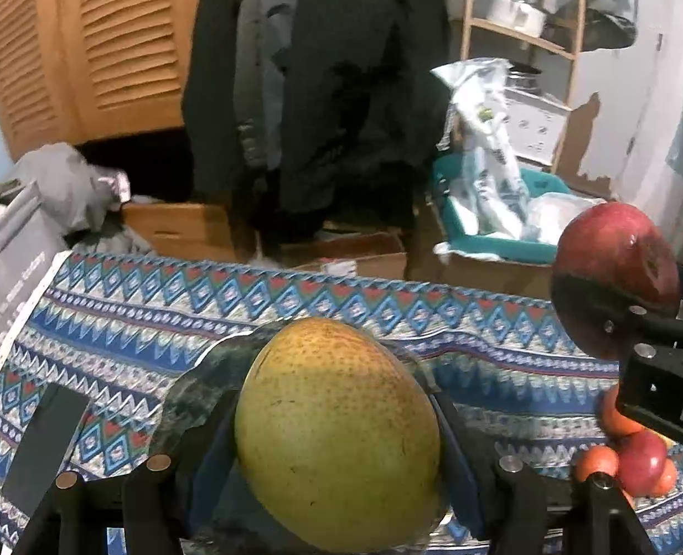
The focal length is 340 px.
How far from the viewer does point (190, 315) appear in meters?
0.357

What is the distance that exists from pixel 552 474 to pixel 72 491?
1.180 feet

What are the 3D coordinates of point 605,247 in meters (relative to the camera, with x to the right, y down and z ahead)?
(0.108, -0.015, 0.108)

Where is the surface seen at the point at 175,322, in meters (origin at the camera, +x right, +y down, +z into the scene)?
(-0.188, 0.048, 0.350)

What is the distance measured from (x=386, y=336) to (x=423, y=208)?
0.401 metres

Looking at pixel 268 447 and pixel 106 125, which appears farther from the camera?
pixel 106 125

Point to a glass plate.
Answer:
[202,399]

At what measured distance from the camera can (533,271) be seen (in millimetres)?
553

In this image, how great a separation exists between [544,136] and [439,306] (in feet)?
2.047

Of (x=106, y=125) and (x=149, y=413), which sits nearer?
(x=149, y=413)

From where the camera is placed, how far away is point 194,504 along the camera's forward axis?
58mm

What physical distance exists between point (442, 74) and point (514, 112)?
1.060 feet

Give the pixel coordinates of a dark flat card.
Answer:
(42, 446)

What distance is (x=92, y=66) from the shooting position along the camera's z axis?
489 millimetres

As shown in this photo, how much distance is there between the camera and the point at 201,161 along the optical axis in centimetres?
57.3

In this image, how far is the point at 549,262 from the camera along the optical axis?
0.536 metres

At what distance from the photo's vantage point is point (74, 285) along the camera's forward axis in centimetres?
36.8

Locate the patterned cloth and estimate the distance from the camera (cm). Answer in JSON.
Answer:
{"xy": [125, 321], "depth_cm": 34.8}

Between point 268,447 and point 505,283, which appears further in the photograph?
point 505,283

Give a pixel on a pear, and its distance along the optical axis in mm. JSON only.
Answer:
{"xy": [335, 449], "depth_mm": 73}

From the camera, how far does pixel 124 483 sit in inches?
2.17
